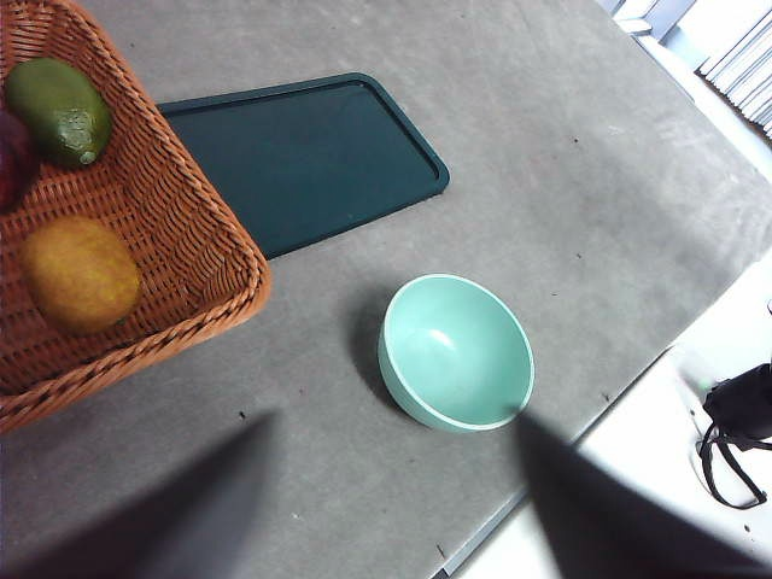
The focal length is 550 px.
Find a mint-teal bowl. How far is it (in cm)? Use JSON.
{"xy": [458, 352], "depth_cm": 44.5}
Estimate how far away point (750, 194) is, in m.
0.827
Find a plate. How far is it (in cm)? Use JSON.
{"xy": [308, 158], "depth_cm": 49.6}
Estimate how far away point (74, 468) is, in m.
0.306
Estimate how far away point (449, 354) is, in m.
0.444
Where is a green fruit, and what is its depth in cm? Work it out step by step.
Location: (58, 111)
Endpoints: (24, 62), (97, 158)
Apparent size = √((97 - 24)² + (158 - 62)²) = 121 px
Real size ≈ 7.7 cm
Distance = focal length · real size / apparent size = 550 · 7.7 / 121 = 35.0 cm
